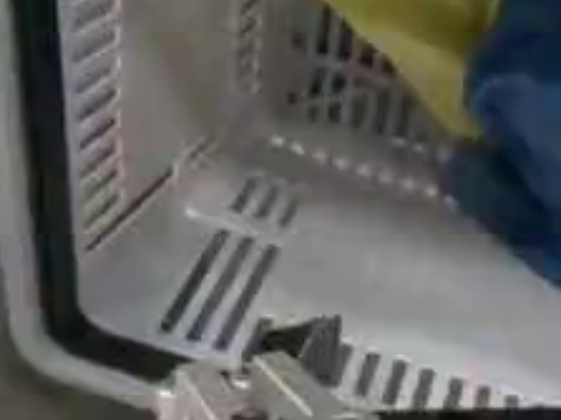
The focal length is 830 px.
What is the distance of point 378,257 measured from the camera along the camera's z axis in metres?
0.482

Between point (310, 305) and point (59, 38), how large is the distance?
193mm

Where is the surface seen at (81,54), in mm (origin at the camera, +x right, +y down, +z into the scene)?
(-80, -65, 365)

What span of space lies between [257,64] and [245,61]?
1.0 centimetres

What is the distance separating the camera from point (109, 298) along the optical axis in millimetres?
448

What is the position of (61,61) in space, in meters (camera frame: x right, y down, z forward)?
(-0.084, -0.060, 0.352)

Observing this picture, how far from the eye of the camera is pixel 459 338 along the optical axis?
1.466 feet

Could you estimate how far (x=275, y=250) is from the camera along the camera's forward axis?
1.586 ft

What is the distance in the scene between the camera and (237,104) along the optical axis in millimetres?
509

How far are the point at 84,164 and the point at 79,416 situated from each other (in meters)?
0.139

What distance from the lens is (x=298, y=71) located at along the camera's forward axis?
0.515 meters

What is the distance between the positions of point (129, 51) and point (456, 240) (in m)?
0.217

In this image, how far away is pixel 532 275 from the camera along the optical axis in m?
0.475

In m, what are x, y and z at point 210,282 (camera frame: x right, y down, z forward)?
(-0.034, 0.038, 0.464)

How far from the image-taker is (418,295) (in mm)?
465

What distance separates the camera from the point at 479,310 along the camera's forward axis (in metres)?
0.460

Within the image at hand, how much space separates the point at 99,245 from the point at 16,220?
2.51 inches

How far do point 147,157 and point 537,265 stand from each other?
22.1cm
